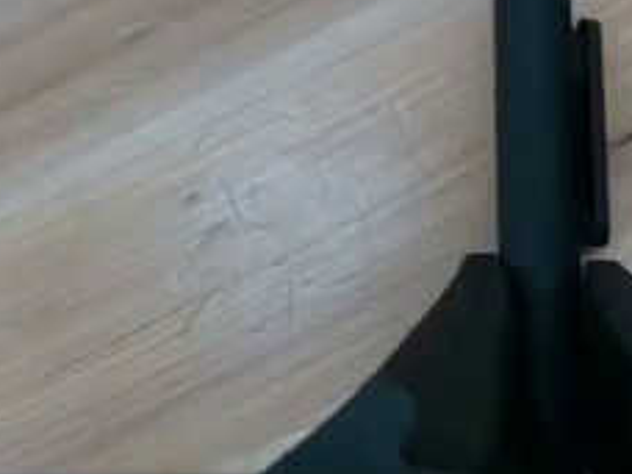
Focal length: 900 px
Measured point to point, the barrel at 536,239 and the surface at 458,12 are 3 centimetres apart.
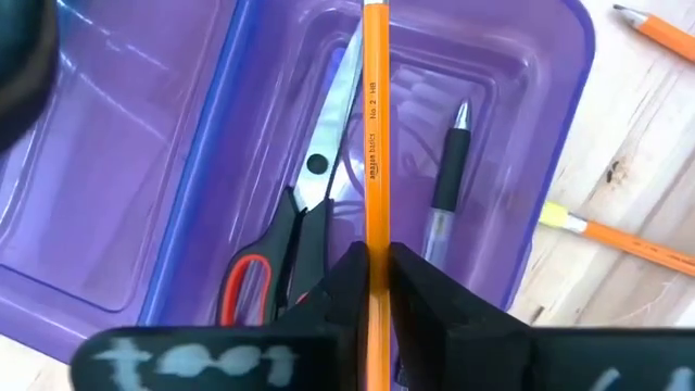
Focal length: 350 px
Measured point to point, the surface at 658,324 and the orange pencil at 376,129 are 16 centimetres apart.
